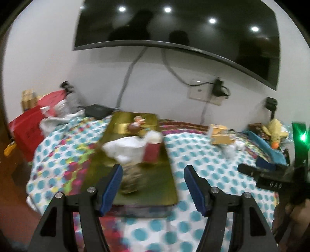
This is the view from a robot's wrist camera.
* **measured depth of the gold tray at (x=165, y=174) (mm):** 258
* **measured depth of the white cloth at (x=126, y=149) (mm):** 232
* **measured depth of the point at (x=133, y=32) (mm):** 290
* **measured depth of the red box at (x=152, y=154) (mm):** 264
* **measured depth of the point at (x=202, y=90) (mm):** 464
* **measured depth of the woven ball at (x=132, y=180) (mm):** 186
